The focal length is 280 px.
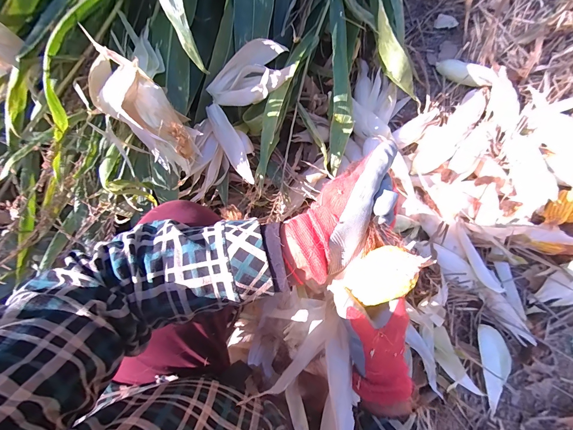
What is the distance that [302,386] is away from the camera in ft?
1.790

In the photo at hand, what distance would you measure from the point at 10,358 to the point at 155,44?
1.755 feet

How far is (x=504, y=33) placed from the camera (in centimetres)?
89.7

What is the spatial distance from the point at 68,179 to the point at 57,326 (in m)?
0.445

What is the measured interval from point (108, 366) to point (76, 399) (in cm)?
3.5

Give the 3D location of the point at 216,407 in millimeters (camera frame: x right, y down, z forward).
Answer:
(-63, 174, 253)

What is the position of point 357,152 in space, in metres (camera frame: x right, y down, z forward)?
(0.196, -0.174, 0.780)

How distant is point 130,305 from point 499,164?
2.969 ft

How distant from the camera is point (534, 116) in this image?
0.796 meters

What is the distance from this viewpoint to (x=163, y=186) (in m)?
0.546

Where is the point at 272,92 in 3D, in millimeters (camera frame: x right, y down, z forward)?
(-30, -258, 593)

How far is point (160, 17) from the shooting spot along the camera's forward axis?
519 mm

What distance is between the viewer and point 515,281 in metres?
0.703

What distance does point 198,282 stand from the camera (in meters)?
0.248

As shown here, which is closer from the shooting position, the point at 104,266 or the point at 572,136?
the point at 104,266

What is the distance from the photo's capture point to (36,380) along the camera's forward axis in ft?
0.547

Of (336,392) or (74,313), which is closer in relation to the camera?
(74,313)

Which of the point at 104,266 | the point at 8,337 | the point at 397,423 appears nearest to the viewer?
the point at 8,337

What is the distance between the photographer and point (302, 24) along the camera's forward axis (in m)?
0.706

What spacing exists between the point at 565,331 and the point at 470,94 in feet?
2.175

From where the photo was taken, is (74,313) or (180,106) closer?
(74,313)

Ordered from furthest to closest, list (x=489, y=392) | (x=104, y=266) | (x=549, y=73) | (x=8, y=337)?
(x=549, y=73), (x=489, y=392), (x=104, y=266), (x=8, y=337)

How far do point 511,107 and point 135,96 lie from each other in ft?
3.151
